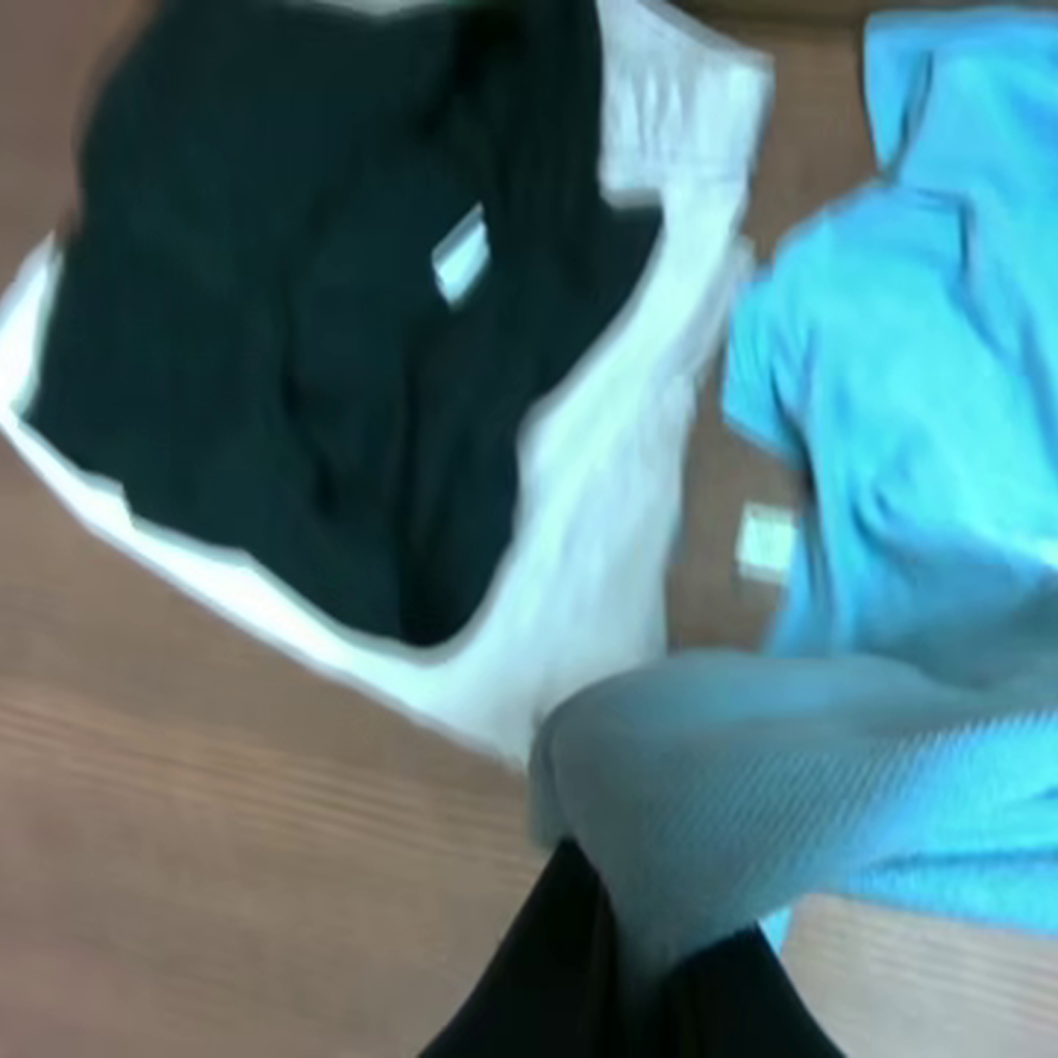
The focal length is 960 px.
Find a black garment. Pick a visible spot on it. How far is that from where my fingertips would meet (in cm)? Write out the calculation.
Where the fingertips would meet: at (629, 869), depth ≈ 9.5 cm
Black garment: at (292, 398), depth ≈ 33.6 cm
Ahead = object depth - fingertip depth = 33.6 - 9.5 = 24.1 cm
Right of the fingertips ≈ -12.1 cm
Down from the fingertips ≈ -8.1 cm
Distance = √(ahead² + right² + down²) = √(24.1² + (-12.1)² + (-8.1)²) = 28.2 cm
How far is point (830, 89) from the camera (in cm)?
44.3
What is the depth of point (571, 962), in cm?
6.6
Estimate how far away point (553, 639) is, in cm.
38.2
